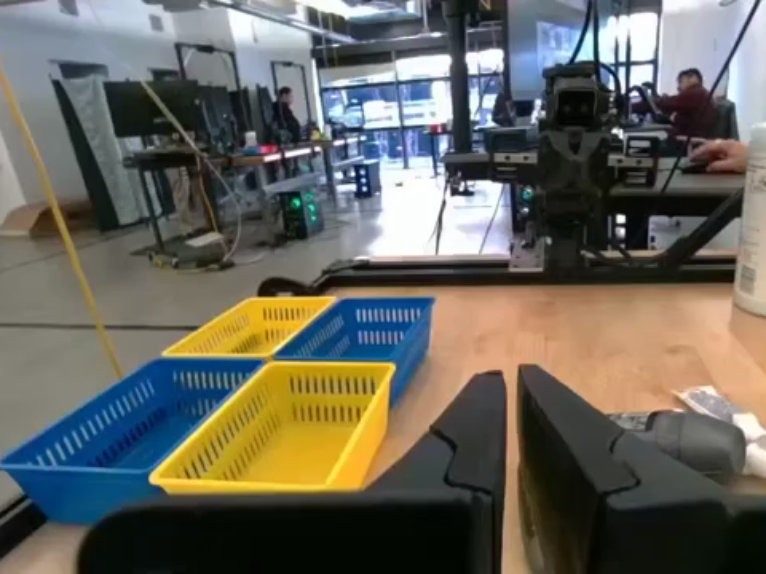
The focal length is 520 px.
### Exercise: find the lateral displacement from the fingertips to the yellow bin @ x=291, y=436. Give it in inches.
5.9 in left.

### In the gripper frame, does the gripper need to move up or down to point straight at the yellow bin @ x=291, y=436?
Down.

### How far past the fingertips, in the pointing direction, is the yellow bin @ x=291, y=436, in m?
0.267 m.

